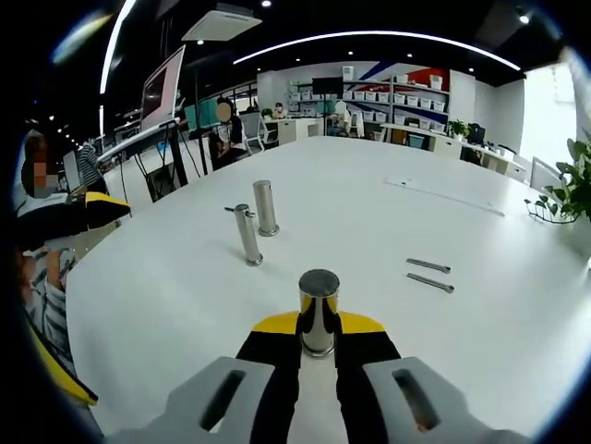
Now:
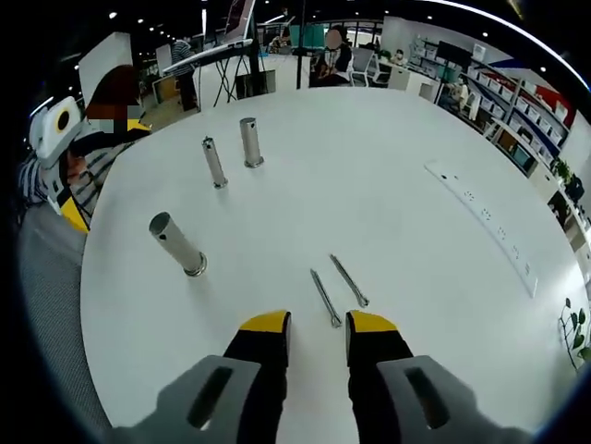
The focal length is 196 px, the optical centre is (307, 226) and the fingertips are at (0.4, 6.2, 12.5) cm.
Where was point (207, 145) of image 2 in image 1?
[244, 213]
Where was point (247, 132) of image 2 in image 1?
[264, 195]
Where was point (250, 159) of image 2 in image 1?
[267, 226]
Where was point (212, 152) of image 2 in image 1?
[248, 221]
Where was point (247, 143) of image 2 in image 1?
[264, 208]
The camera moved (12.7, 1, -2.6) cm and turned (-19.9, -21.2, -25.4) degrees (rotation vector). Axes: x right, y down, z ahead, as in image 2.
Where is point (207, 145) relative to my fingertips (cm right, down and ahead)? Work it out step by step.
Match in image 1: (244, 213)
Lens distortion: too large to triangulate
Estimated depth: about 17.1 cm
Right of the camera: about -10.4 cm
Down from the camera: about -8.3 cm
Offset = (right, down, depth) - fingertips = (-10.4, -8.3, 17.1) - (0.4, 6.2, 12.5) = (-10.8, -14.5, 4.6) cm
Between the fingers? no
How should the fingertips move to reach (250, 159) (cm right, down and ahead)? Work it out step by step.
Match in image 1: (267, 226)
Lens distortion: small
Without the rotation = (267, 226) rotated by (19.9, 21.2, 25.4) degrees = (359, 155)
Shift in x = 359 - 250 = 109 px
Pixels from centre = 359 - 307 = 52 px
Depth = (focal length * move right - pixels from centre * move ahead) / shift = (196 * 12.7 - 52 * (-2.6)) / 109 = (2489.2 - (-135.2)) / 109 = 2624.4 / 109 = 24.1 cm
Right of the camera: about -7.5 cm
Down from the camera: about -8.8 cm
Offset = (right, down, depth) - fingertips = (-7.5, -8.8, 24.1) - (0.4, 6.2, 12.5) = (-7.9, -15.0, 11.6) cm
Between the fingers? no
